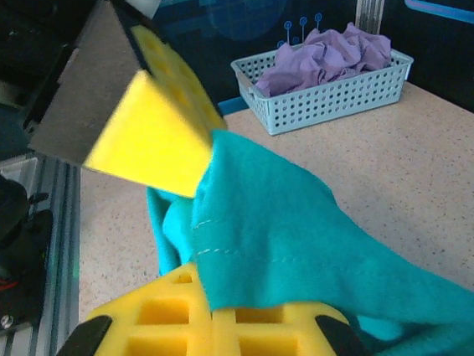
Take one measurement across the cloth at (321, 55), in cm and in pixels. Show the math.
Real size ~ 24.9 cm
Endpoints: (265, 70), (388, 38)
Size in pixels = sqrt((388 - 265)**2 + (70 - 38)**2) = 127 px
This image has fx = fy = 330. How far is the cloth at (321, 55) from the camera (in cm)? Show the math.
Distance = focal length * real size / size in pixels = 330 * 24.9 / 127 = 64.7 cm
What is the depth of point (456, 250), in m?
0.380
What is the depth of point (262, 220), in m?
0.083
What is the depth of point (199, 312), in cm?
6.6
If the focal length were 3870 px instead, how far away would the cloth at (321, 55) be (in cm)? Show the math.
Distance = focal length * real size / size in pixels = 3870 * 24.9 / 127 = 758.8 cm
